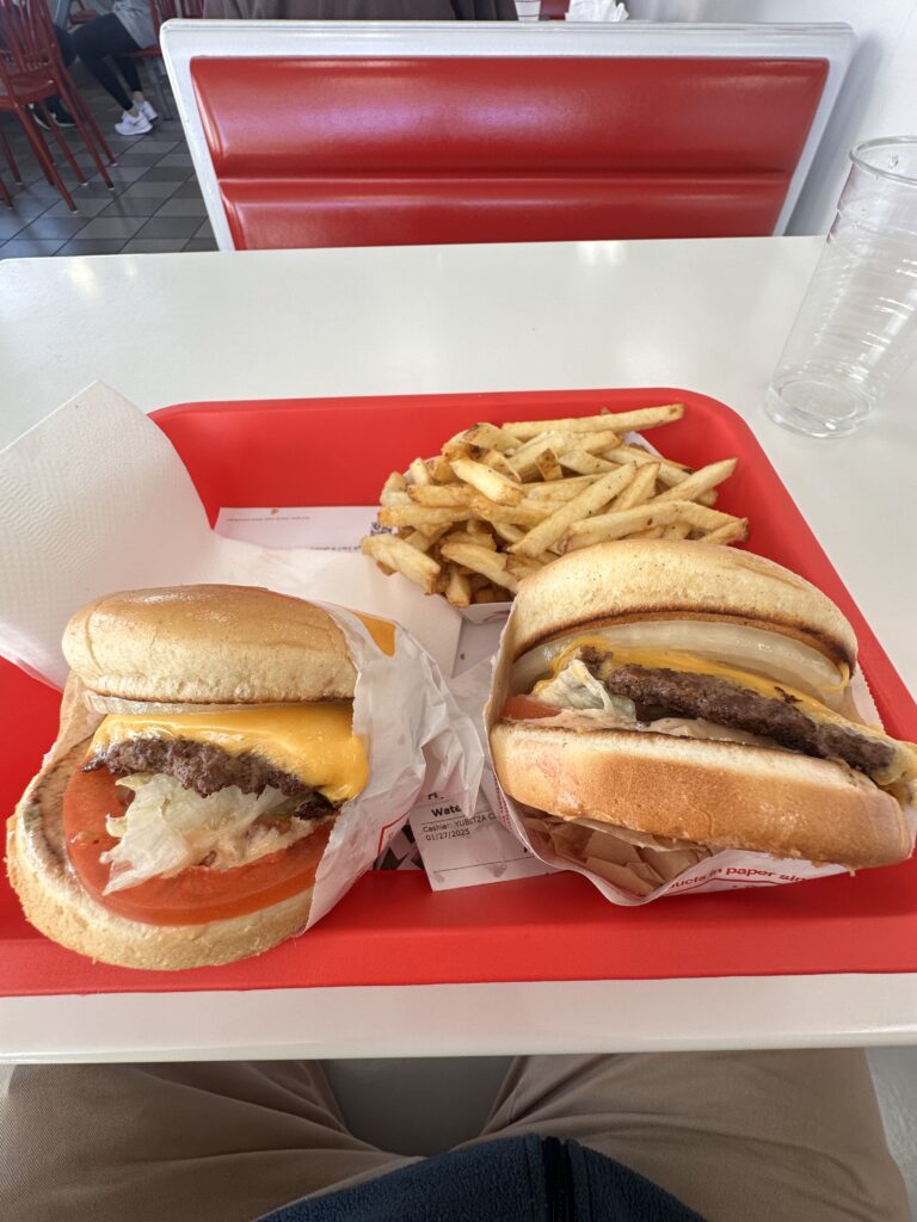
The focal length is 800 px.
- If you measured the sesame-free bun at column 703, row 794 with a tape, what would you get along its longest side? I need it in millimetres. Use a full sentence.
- Measured along its longest side, the sesame-free bun at column 703, row 794 is about 98 mm.
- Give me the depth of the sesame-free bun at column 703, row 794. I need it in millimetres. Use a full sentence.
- The z-distance from the camera to the sesame-free bun at column 703, row 794 is 184 mm.
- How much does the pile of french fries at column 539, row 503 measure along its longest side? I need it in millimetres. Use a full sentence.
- Measured along its longest side, the pile of french fries at column 539, row 503 is about 140 mm.
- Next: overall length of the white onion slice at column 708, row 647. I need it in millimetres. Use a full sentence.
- The object referred to as the white onion slice at column 708, row 647 is roughly 86 mm long.
